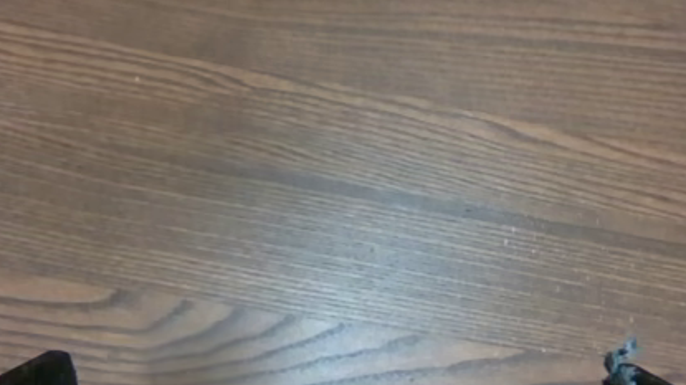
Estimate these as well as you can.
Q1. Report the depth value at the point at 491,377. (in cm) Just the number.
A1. 33.0

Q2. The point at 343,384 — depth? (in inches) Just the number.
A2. 12.4

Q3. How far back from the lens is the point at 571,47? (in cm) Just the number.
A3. 42.4

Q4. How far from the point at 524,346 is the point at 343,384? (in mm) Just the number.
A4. 119

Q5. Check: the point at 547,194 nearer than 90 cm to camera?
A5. yes

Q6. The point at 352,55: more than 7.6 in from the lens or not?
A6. yes

